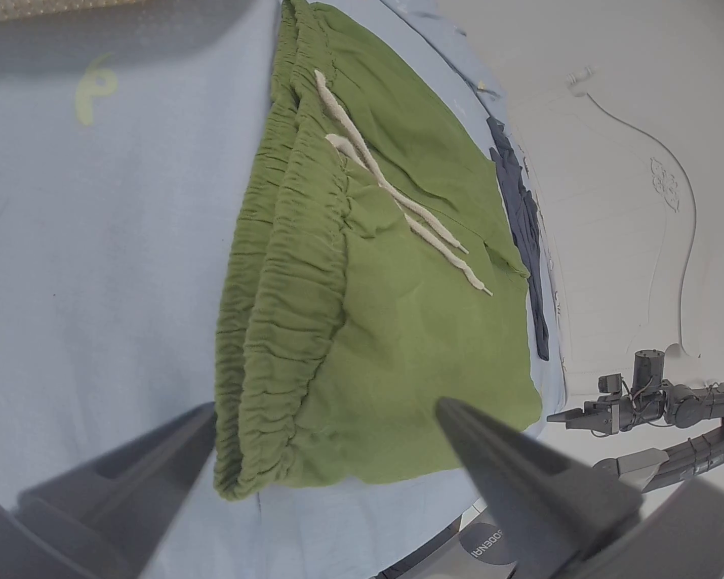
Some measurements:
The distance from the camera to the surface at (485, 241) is 0.297 m.
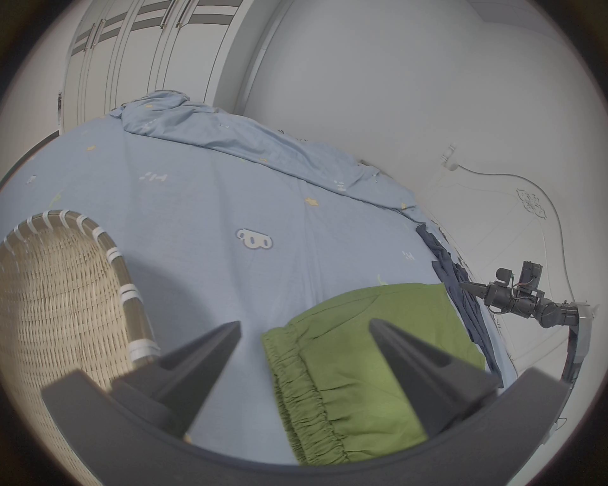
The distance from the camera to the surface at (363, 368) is 0.134 m.
